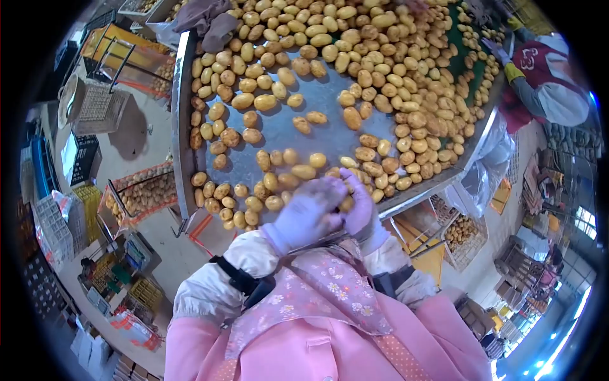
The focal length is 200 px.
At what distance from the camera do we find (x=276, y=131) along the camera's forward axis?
0.470m

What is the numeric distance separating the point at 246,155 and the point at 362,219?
0.329 metres

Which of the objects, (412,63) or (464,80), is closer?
(412,63)

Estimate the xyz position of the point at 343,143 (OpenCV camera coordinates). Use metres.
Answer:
(0.080, -0.154, 0.493)

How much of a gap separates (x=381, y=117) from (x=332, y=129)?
145 millimetres

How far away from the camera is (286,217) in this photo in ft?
1.230

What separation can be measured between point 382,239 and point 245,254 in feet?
0.870

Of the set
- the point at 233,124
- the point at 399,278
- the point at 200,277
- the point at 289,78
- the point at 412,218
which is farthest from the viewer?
the point at 412,218

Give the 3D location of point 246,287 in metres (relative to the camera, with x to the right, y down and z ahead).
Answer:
(-0.120, 0.152, 0.309)

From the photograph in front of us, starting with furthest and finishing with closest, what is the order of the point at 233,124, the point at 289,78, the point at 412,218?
the point at 412,218 → the point at 233,124 → the point at 289,78

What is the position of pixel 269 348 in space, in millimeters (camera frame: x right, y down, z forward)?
(-51, 170, 175)

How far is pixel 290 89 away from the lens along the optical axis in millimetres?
424

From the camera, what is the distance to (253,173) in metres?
0.498

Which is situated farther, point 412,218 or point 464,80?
point 412,218

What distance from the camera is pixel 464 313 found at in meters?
1.894

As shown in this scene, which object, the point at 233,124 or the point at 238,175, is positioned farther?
the point at 238,175

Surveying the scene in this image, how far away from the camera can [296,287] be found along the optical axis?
10.15 inches

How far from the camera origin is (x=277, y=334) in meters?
0.196

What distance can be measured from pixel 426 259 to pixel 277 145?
88.3cm

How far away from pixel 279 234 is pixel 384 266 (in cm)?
21.5

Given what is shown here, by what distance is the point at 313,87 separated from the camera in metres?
0.430

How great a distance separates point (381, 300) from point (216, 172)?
19.30 inches

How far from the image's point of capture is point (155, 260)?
4.455ft
